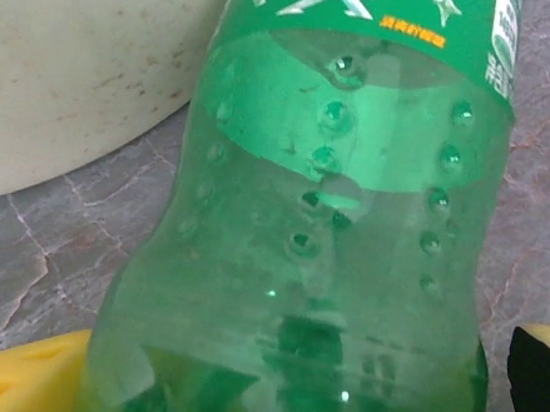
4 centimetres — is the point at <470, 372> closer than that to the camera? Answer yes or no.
No

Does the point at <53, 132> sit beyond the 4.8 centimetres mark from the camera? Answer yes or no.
Yes

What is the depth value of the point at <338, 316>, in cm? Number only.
6.4

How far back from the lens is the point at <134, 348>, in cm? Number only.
6.6

